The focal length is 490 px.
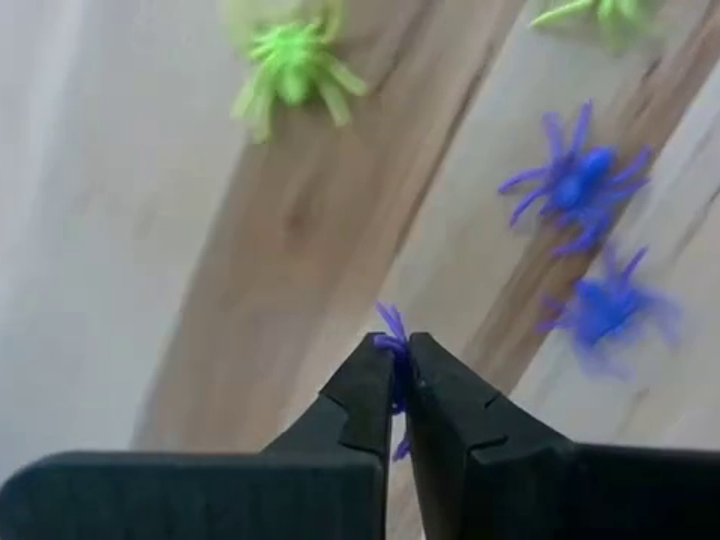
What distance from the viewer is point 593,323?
12.4cm

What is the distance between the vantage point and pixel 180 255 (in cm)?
12.1

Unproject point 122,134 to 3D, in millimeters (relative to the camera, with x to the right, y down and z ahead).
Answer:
(-56, -32, 114)

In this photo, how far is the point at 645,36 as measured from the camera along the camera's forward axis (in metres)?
0.11

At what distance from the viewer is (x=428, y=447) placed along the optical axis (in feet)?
0.26

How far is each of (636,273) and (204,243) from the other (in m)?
0.11

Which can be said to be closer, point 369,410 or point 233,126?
point 369,410

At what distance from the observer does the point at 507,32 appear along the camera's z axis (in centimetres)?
10.7

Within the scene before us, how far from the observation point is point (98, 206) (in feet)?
0.39

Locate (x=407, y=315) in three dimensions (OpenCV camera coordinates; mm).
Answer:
(12, 12, 124)

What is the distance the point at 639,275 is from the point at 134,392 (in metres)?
0.14

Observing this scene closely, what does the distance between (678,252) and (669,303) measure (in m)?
0.01

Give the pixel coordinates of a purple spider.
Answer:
(398, 335)

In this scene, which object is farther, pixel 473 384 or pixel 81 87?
pixel 81 87

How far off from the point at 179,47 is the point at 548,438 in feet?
0.35

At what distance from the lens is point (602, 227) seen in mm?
117

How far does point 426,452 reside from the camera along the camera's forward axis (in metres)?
0.08
